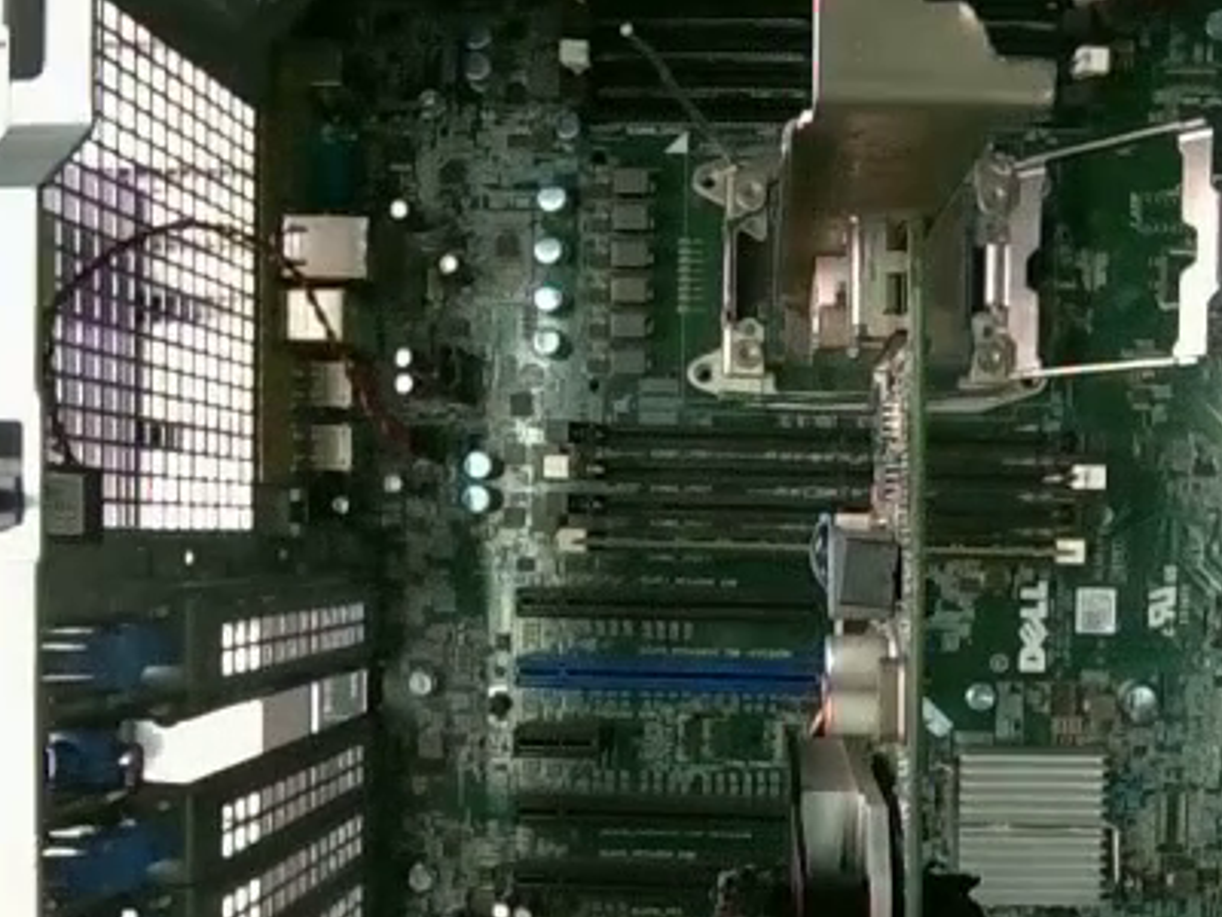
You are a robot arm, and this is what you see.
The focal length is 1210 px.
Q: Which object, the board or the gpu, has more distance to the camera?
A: the board
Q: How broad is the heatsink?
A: 42 mm
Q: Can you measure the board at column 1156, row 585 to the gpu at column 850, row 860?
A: 234 mm
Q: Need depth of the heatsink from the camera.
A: 347 mm
